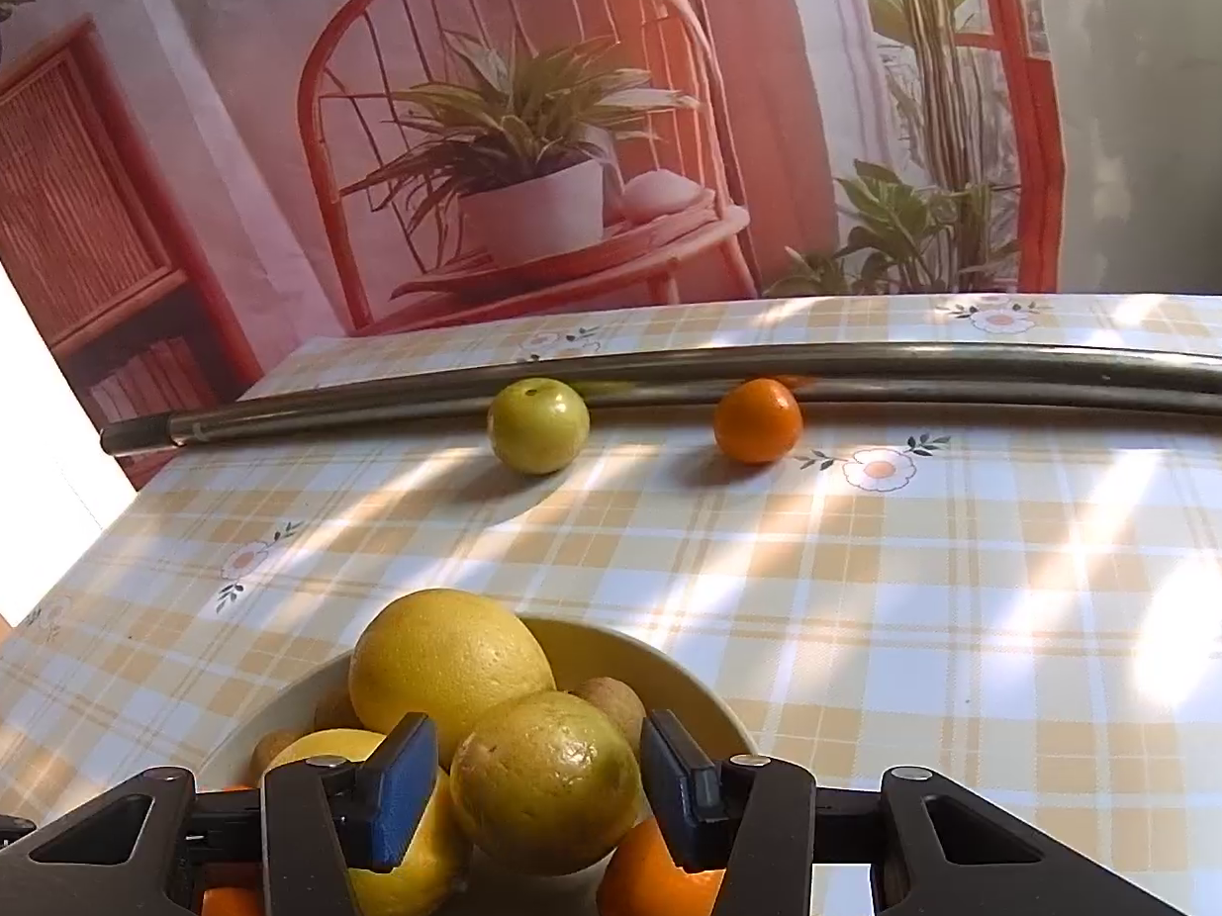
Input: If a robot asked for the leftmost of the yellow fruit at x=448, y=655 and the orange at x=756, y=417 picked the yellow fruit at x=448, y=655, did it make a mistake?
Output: no
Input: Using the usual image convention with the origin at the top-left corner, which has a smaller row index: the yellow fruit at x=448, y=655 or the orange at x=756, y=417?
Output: the orange
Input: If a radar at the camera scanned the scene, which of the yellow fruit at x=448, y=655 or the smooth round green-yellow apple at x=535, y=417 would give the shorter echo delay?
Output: the yellow fruit
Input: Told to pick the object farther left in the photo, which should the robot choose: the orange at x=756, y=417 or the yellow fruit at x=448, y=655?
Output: the yellow fruit
